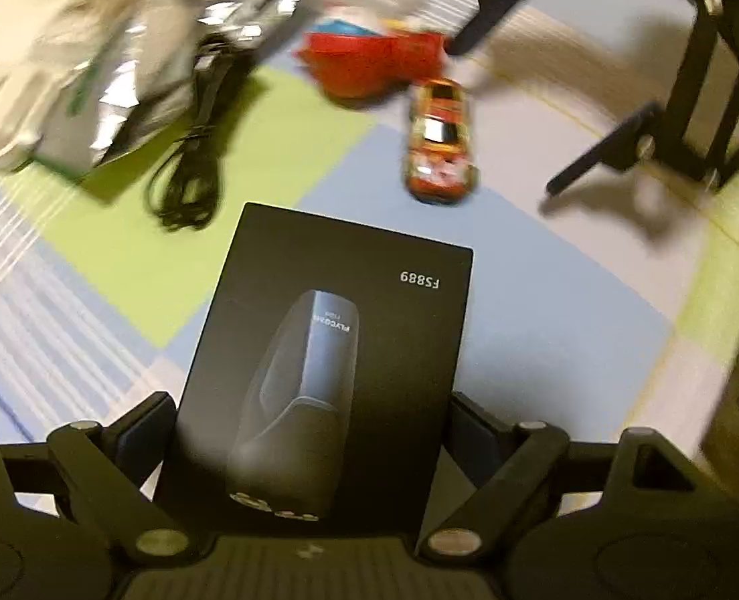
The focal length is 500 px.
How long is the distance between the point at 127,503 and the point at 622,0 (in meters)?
0.395

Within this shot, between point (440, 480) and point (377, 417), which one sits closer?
point (377, 417)

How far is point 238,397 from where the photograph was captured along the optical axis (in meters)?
0.136

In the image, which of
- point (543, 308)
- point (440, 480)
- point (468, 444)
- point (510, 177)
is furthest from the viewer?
point (510, 177)

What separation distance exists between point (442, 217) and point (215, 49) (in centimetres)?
13.1

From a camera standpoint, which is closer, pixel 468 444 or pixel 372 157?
pixel 468 444

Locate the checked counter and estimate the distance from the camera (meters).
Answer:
(56, 283), 0.200 meters

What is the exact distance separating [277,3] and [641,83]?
0.218 metres

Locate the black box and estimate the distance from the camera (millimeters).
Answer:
[331, 370], 140 millimeters

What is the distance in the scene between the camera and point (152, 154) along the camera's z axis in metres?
0.223

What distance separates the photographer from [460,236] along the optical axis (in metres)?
0.214

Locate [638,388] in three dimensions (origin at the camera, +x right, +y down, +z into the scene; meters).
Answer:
(0.118, 0.039, 0.194)

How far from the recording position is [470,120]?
0.770 ft

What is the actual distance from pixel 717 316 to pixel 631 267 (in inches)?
2.23

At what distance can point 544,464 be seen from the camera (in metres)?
0.085

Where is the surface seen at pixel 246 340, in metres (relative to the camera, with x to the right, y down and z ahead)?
(-0.036, 0.012, 0.142)

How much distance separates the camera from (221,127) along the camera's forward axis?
229 mm

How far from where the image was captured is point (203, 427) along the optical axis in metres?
0.132

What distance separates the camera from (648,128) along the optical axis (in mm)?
150
